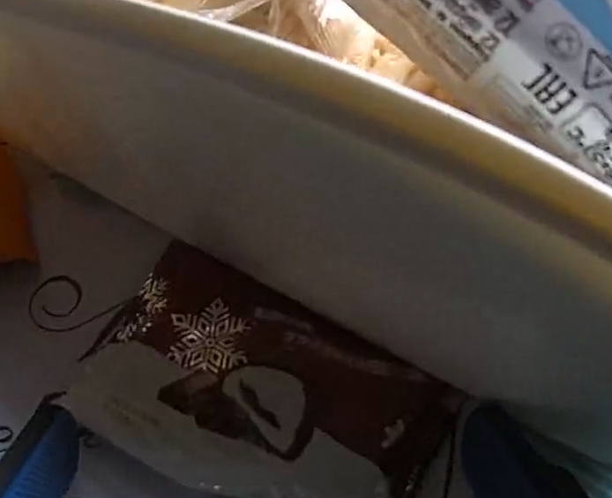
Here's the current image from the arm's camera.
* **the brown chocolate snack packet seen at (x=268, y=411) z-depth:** 11 centimetres
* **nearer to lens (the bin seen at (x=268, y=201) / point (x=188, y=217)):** the bin seen at (x=268, y=201)
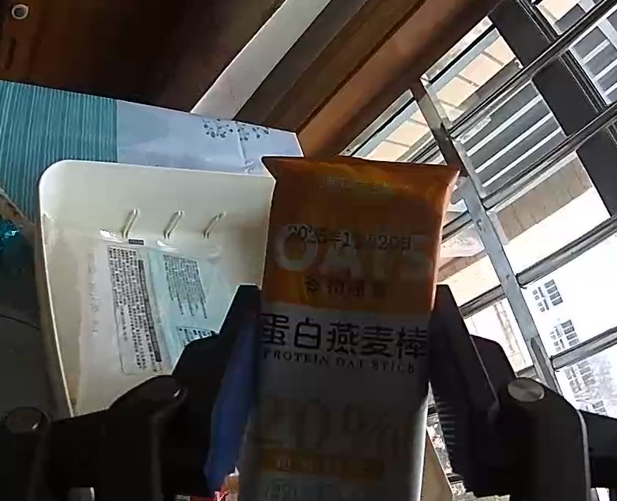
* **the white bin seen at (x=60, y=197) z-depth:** 29 centimetres
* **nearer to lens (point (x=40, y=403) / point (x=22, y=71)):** point (x=40, y=403)
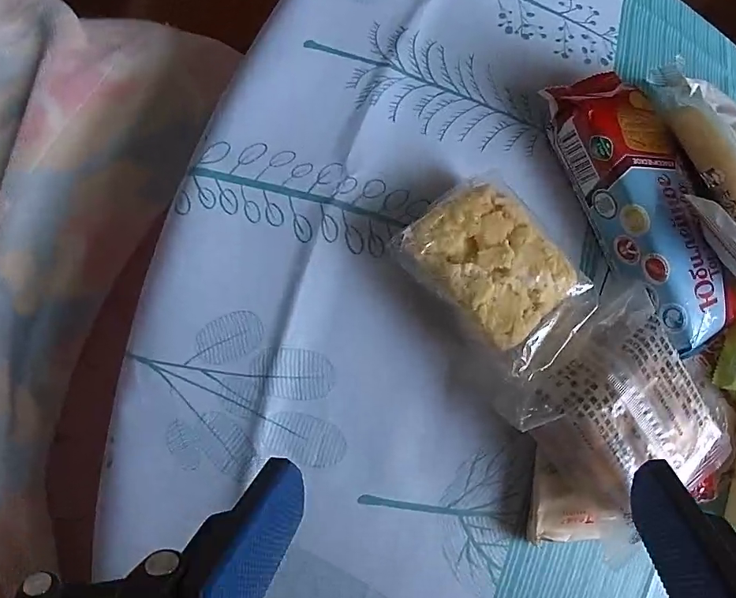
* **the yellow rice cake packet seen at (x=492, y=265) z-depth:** 21 centimetres
